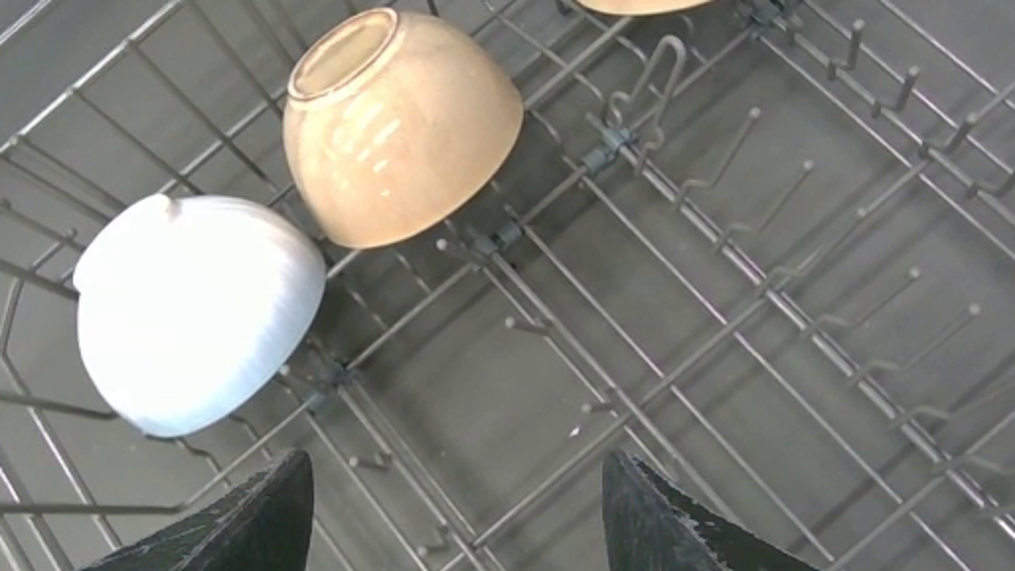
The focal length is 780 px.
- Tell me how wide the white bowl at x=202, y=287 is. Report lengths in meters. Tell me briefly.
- The white bowl at x=202, y=287 is roughly 0.109 meters across.
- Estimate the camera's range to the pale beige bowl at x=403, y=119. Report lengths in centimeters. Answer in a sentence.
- The pale beige bowl at x=403, y=119 sits 31.8 centimeters from the camera.
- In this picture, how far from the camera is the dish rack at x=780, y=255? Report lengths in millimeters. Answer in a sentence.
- The distance from the camera to the dish rack at x=780, y=255 is 398 millimeters.
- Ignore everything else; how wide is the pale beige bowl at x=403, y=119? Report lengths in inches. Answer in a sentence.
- The pale beige bowl at x=403, y=119 is approximately 4.0 inches in width.
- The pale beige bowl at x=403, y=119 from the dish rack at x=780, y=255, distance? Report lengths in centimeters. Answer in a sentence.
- The dish rack at x=780, y=255 lies at a distance from the pale beige bowl at x=403, y=119 of about 20.8 centimeters.
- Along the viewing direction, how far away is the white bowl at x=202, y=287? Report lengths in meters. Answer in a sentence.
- The camera is separated from the white bowl at x=202, y=287 by 0.312 meters.
